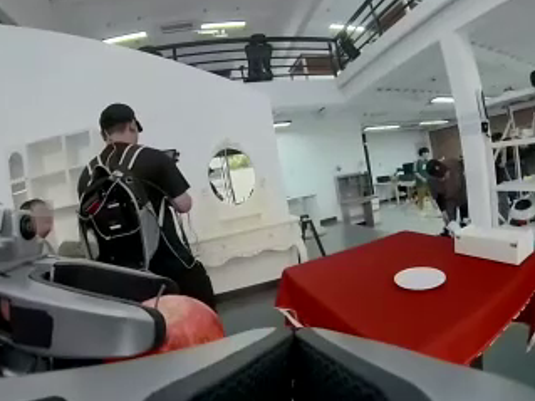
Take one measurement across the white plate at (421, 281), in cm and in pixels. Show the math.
Actual size ≈ 15.4 cm
Opposite edges: (394, 279), (445, 279)
Size in pixels = 445 − 394 = 51 px
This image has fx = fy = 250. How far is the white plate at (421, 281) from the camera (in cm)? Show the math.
Distance from the camera = focal length × actual size ÷ size in pixels = 250 × 15.4 ÷ 51 = 75.5 cm
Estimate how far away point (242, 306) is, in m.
2.34
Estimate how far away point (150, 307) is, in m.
0.13
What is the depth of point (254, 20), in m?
6.54
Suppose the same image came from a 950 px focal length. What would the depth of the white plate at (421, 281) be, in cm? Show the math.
Distance from the camera = focal length × actual size ÷ size in pixels = 950 × 15.4 ÷ 51 = 286.9 cm
